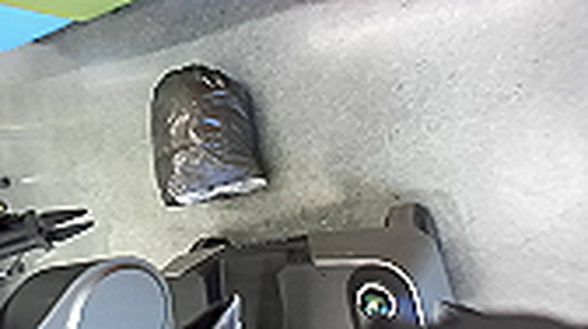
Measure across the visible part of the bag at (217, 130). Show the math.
Actual span ≈ 23.3 cm
Edges: (154, 141), (254, 124)
Span in the image = sqrt((254 - 154)^2 + (141 - 124)^2) = 101 px
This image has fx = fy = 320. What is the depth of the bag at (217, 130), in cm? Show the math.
Distance = focal length * actual span / span in the image = 320 * 23.3 / 101 = 73.8 cm
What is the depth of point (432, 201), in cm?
66.0
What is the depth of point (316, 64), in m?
0.743
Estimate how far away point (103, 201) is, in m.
1.291
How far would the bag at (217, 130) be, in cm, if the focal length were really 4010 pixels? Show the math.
Distance = focal length * actual span / span in the image = 4010 * 23.3 / 101 = 925.1 cm
